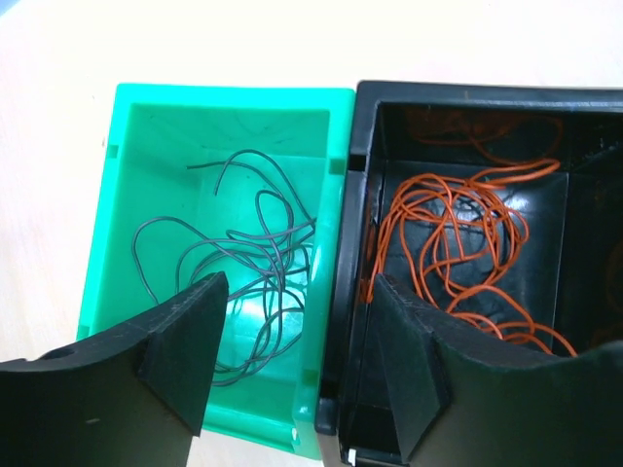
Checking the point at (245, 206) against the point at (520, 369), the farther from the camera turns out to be the point at (245, 206).
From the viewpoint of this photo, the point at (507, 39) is 8.6 inches away.
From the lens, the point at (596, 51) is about 8.1 inches away.
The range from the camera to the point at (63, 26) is 12.3 inches.
